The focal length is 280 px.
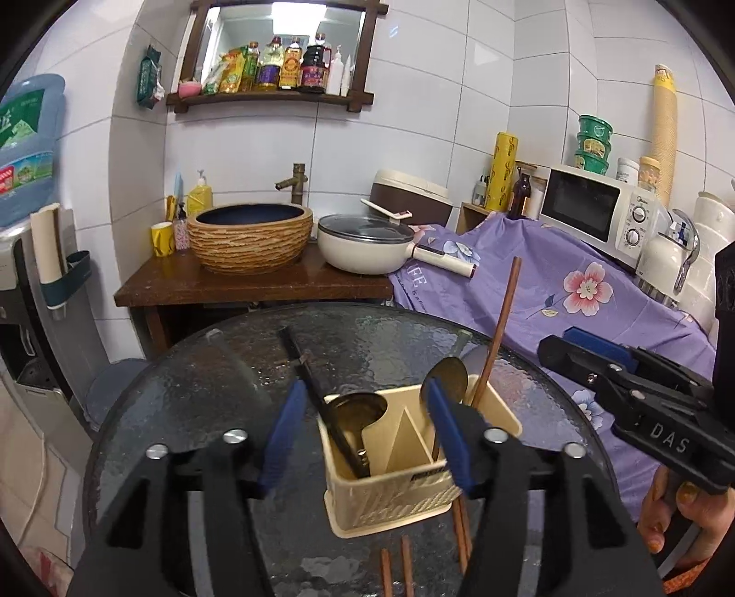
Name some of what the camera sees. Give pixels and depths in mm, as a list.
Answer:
- cream utensil holder (390,491): 157 mm
- microwave (596,211): 634 mm
- basin (250,236): 621 mm
- white pan (367,243): 699 mm
- purple floral cloth (573,284): 661 mm
- wooden stand (252,284): 666 mm

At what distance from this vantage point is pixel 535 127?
878 mm

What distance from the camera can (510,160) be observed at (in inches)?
37.06

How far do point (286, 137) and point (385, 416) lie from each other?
1023mm

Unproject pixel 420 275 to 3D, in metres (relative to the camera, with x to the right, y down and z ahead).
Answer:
(0.151, -0.094, 0.787)

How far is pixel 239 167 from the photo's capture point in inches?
34.45

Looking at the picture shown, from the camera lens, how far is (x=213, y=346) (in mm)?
450

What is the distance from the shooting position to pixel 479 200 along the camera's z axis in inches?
45.51

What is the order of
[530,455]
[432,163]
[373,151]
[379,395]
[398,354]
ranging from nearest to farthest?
[530,455], [379,395], [398,354], [373,151], [432,163]

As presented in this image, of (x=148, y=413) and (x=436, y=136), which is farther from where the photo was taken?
(x=436, y=136)

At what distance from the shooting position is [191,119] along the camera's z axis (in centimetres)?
71.3

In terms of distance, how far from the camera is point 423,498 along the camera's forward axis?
0.19 meters

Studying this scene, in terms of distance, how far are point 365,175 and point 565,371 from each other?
107.8 centimetres

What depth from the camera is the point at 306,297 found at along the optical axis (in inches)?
27.54

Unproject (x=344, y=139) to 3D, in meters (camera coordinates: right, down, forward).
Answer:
(-0.087, -0.647, 0.935)

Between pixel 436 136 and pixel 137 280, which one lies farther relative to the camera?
pixel 436 136

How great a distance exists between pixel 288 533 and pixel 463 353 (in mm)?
437

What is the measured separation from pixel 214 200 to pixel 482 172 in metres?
1.18
